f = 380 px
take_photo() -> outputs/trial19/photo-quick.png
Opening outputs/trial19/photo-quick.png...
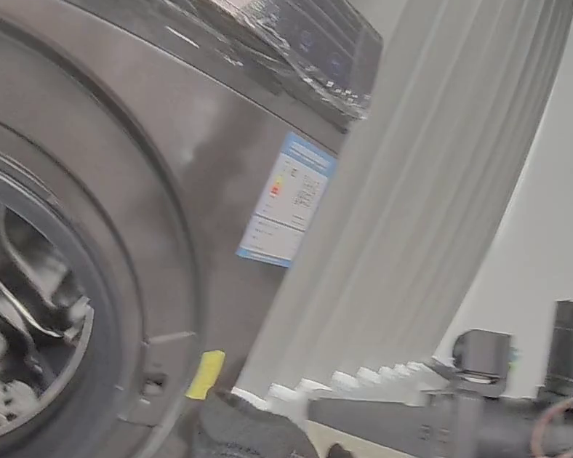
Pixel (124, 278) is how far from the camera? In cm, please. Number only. 26.1
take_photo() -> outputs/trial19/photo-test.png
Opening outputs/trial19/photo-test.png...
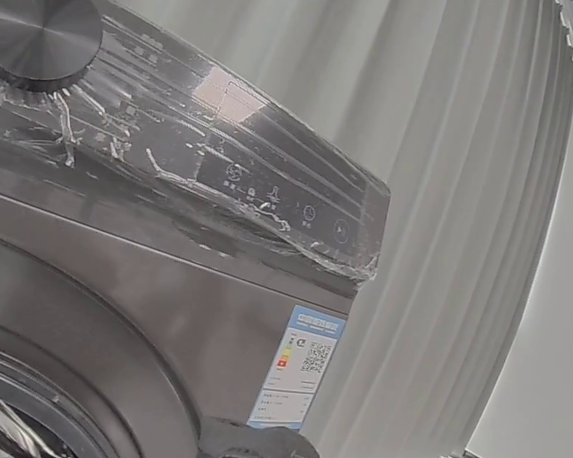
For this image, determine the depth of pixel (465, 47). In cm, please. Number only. 112.5
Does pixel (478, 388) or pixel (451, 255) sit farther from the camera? pixel (478, 388)
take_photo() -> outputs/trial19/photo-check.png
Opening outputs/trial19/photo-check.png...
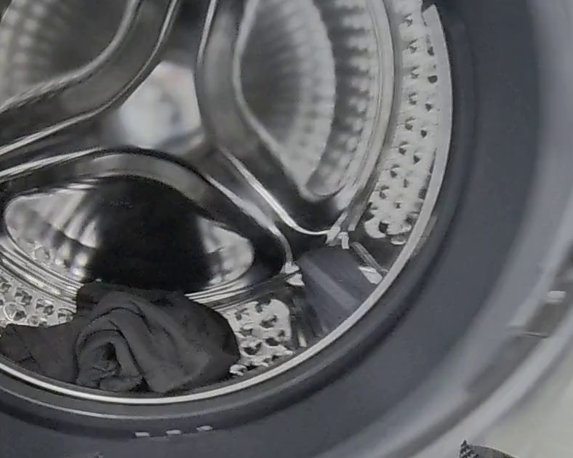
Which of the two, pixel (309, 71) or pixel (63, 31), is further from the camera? pixel (309, 71)
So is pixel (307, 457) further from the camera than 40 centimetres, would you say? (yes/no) No
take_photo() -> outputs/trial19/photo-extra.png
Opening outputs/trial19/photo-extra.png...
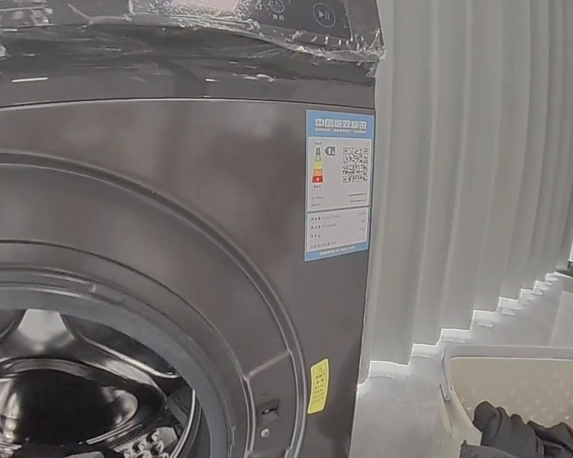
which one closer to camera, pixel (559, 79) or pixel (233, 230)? pixel (233, 230)
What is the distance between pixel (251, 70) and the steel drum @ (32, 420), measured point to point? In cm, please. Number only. 58.4
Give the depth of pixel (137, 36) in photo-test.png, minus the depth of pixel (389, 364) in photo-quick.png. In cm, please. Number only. -170.9
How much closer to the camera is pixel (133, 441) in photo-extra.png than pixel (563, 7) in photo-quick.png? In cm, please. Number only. 134.5
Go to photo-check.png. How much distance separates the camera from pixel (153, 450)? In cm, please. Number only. 19.7
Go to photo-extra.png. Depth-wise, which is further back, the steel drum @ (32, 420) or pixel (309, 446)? steel drum @ (32, 420)
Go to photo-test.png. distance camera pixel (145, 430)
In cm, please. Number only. 23.4
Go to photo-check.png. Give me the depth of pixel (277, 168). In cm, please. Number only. 41.7
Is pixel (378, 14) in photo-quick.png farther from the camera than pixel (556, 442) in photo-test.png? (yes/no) No
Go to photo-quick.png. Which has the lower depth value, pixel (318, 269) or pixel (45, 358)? pixel (45, 358)
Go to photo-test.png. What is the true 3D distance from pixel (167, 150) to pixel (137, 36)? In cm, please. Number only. 7.0
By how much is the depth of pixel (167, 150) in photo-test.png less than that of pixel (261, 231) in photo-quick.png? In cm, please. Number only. 11.0
